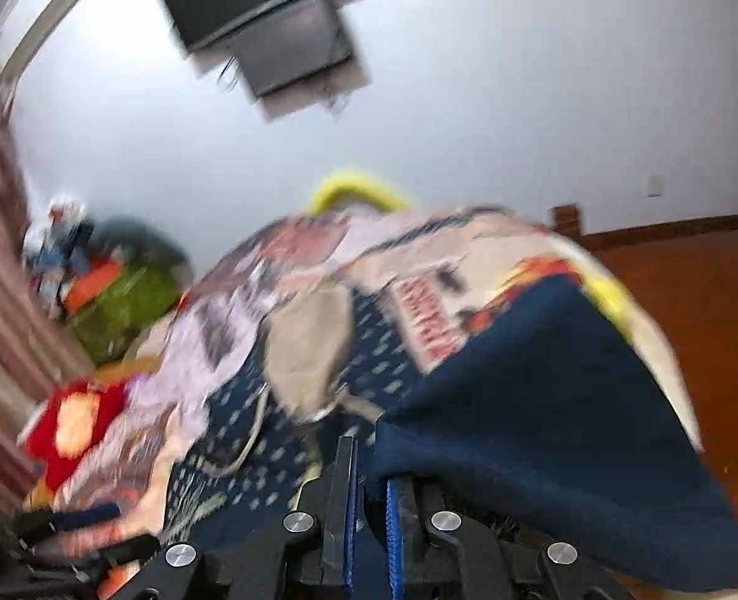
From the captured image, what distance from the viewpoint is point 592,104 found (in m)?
1.100

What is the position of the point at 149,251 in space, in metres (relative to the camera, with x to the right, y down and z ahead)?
(-1.018, -0.254, 1.563)

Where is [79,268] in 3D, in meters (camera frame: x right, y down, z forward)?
(-1.247, -0.181, 1.297)

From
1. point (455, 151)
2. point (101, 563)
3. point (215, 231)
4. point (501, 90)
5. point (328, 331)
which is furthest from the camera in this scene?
point (215, 231)

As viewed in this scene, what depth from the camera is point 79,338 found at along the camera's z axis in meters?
1.467

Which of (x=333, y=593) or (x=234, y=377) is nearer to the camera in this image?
(x=333, y=593)

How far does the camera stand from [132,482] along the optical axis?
43.2 centimetres

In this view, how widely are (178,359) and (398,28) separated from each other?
4.013ft

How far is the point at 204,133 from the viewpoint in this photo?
1358mm

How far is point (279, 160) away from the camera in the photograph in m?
1.414

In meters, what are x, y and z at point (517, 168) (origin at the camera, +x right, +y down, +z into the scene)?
(0.558, -0.509, 1.312)

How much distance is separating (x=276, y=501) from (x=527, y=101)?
1401 millimetres

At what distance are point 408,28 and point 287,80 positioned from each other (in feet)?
1.497

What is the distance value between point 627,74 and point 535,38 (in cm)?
38.0

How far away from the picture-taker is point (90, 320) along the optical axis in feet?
4.553

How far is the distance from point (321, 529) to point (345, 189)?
57.08 inches

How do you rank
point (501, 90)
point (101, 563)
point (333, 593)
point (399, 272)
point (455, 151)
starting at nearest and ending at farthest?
point (333, 593)
point (101, 563)
point (399, 272)
point (501, 90)
point (455, 151)

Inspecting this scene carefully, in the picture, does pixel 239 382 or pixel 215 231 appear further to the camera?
pixel 215 231

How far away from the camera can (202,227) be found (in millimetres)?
1611

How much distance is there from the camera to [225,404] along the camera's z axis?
0.381 meters

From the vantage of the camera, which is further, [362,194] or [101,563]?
[362,194]

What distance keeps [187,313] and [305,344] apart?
1.538 ft

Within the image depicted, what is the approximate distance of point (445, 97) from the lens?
120.1cm
